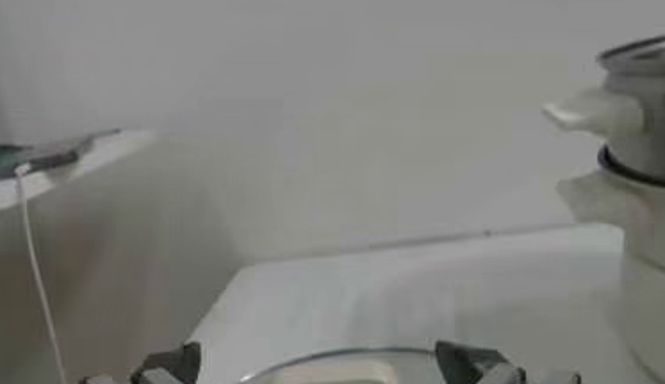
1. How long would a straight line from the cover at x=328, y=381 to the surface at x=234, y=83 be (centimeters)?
49.2
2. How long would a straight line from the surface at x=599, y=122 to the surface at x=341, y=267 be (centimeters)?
40.9
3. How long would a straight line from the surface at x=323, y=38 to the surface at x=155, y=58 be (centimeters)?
22.3
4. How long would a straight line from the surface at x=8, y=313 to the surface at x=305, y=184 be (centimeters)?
53.1
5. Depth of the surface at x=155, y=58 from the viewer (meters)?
0.761
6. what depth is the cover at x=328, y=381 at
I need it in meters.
0.354
